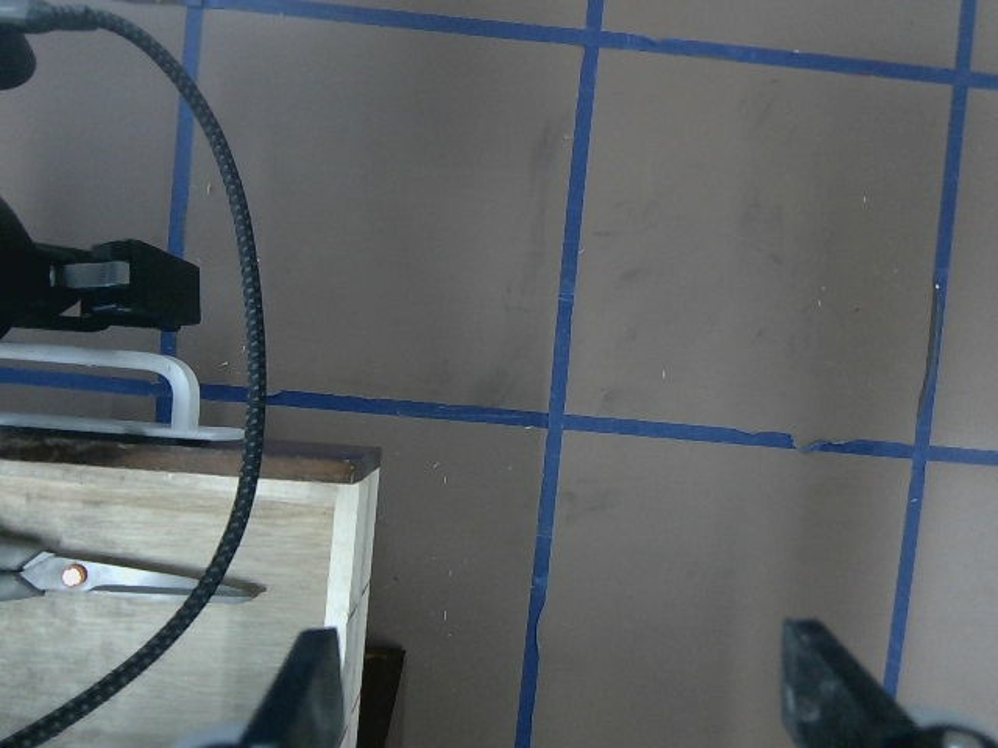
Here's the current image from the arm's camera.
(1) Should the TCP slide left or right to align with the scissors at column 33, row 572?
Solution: Left for the scissors at column 33, row 572.
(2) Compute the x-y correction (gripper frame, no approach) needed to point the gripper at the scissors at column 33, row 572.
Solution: It's 22.2 centimeters left and 4.6 centimeters down in the gripper's frame.
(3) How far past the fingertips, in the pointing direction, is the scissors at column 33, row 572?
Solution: 15.5 centimeters.
